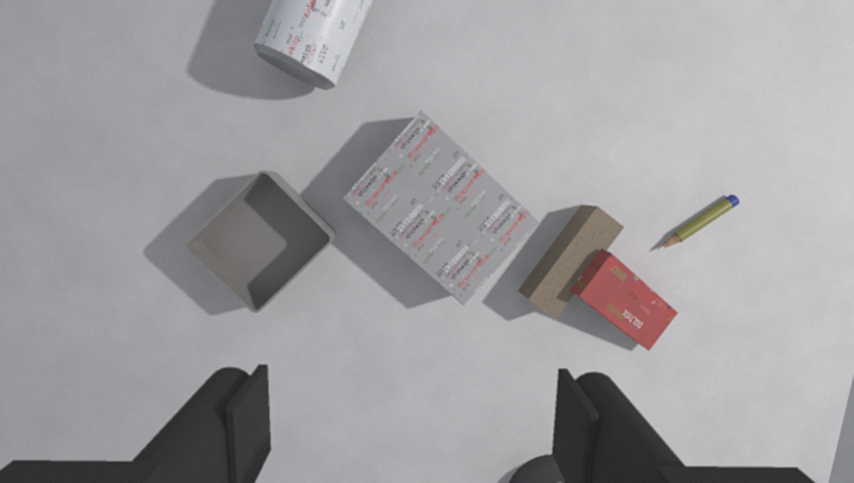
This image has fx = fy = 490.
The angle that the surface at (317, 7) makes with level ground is 10°.
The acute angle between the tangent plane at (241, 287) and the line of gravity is 1°.
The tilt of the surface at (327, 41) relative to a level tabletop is 38°.
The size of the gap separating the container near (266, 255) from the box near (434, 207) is 27 mm.
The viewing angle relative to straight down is 9°.
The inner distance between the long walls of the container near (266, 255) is 76 mm.
